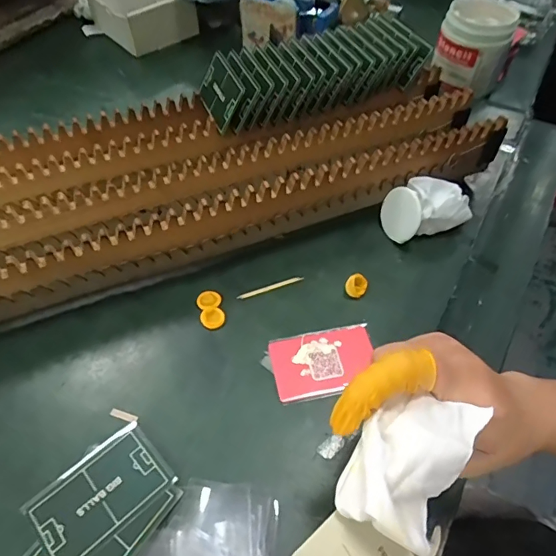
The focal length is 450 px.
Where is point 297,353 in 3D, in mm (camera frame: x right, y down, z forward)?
(16, 64, 383)

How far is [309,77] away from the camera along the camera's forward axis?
0.44 meters

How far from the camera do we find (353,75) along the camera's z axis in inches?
18.26

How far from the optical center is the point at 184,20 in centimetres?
67.0

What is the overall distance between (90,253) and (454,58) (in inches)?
21.21

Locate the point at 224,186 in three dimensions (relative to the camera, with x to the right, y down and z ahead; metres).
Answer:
(-0.051, -0.089, 0.438)

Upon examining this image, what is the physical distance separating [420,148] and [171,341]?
0.29 meters

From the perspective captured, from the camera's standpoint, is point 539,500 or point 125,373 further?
point 539,500

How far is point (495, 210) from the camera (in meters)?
0.50

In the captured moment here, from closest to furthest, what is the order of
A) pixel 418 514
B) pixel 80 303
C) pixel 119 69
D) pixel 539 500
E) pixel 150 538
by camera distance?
pixel 418 514, pixel 150 538, pixel 80 303, pixel 539 500, pixel 119 69

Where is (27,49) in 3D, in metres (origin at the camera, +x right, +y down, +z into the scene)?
(-0.384, -0.351, 0.697)

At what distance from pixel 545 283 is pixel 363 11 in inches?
41.25

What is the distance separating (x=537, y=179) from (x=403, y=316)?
271mm

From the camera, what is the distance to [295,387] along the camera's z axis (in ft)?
1.19

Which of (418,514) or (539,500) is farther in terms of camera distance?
(539,500)

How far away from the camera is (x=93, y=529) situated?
29.7 cm

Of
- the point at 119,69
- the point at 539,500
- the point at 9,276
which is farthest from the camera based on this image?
the point at 119,69

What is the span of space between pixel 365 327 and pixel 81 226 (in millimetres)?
269

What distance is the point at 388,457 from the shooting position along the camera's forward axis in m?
0.21

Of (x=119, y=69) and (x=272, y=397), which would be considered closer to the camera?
(x=272, y=397)

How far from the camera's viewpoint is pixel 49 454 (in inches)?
13.12

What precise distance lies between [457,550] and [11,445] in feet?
1.22

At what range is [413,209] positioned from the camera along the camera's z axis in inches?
16.93
